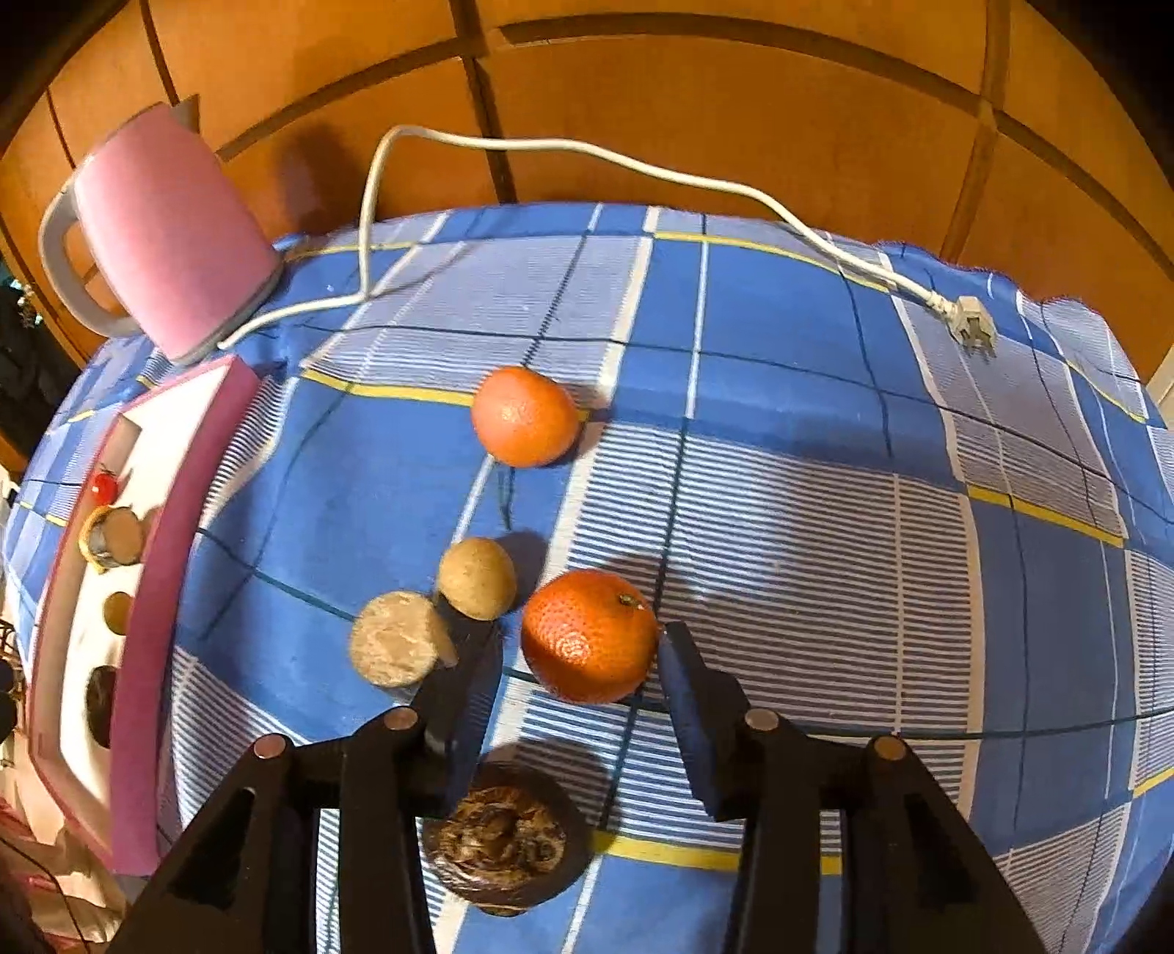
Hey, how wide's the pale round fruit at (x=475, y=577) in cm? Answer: 2.4 cm, roughly.
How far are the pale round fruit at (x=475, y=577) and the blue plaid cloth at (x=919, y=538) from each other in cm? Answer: Somewhere around 17.0 cm.
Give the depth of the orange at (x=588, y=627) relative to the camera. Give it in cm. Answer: It's about 10.9 cm away.
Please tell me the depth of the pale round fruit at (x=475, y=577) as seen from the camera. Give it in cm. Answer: About 13.8 cm.
